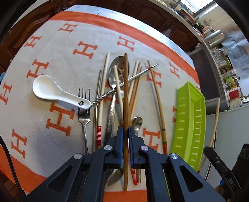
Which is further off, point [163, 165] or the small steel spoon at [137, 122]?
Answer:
the small steel spoon at [137, 122]
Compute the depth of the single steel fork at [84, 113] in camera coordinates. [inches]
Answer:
5.7 in
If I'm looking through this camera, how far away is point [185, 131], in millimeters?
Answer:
176 mm
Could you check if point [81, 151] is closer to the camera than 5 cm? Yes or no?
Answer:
no
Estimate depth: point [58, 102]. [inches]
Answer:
5.2 in
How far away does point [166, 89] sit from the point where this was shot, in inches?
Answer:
9.0 in
